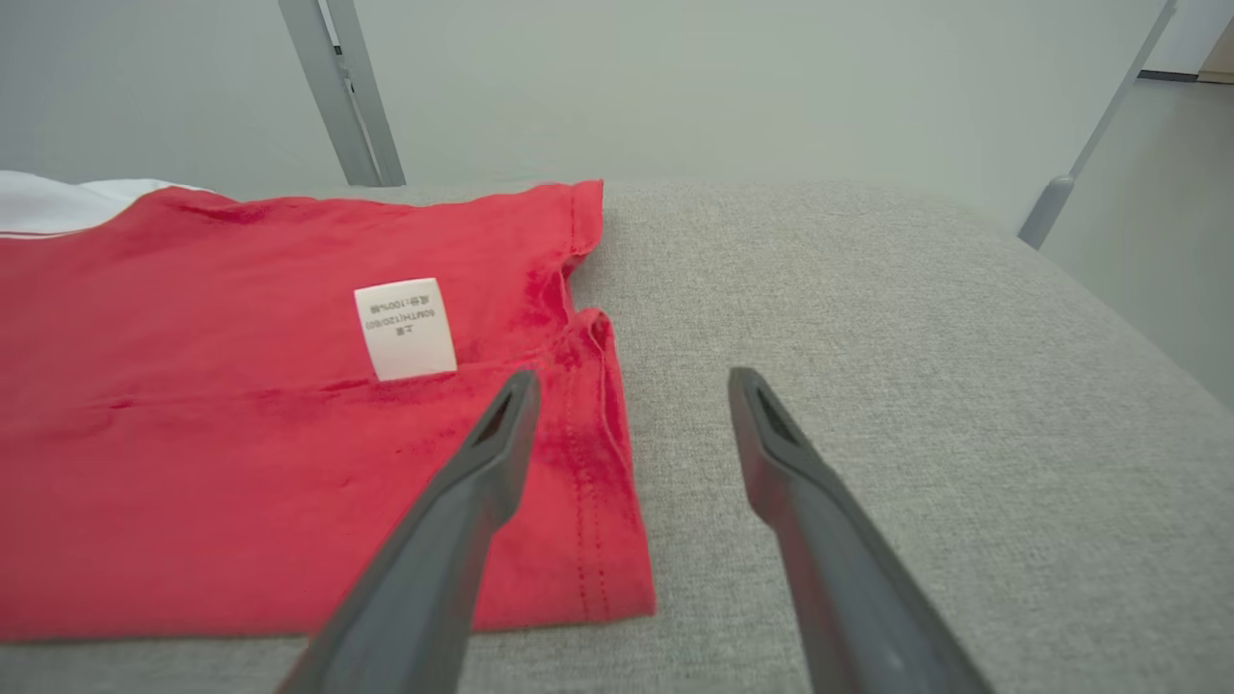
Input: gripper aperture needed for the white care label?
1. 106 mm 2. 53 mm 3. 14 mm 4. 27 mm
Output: 4
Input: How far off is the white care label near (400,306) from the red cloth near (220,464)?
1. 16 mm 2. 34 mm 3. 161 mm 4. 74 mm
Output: 4
